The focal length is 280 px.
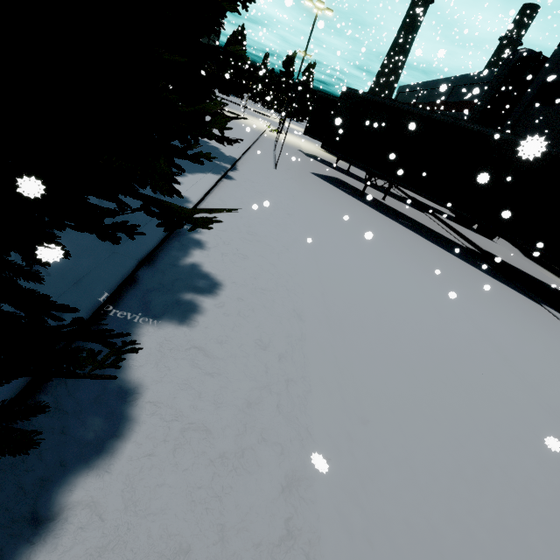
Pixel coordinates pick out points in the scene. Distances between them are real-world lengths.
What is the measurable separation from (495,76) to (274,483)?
32.2 metres

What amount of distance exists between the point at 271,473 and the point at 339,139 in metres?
14.8

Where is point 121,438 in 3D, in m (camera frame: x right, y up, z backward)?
(-1.20, -1.20, -2.11)

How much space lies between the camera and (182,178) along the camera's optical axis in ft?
22.6

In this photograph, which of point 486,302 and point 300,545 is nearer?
point 300,545

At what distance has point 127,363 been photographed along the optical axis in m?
2.62

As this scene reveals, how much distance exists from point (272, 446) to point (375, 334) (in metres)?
2.74

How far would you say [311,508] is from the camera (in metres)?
2.23

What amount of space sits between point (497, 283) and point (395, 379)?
8.25 m

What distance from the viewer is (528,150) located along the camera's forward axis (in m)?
1.76

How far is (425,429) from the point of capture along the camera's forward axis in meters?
3.32

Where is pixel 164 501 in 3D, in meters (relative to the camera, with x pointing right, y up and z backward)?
(-0.78, -1.50, -1.89)

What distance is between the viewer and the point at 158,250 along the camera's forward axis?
4.30 metres

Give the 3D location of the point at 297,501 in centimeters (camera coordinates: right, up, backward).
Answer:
(13, -175, -221)

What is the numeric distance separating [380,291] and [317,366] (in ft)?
10.1

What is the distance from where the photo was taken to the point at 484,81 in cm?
2588

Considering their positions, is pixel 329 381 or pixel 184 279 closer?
pixel 329 381

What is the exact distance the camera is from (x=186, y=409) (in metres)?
2.45

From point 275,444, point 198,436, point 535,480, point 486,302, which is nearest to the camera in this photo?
point 198,436

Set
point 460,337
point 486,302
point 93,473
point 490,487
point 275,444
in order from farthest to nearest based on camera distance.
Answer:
point 486,302 > point 460,337 > point 490,487 > point 275,444 > point 93,473

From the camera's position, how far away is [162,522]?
1.81 metres

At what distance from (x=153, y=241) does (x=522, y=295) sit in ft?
37.5
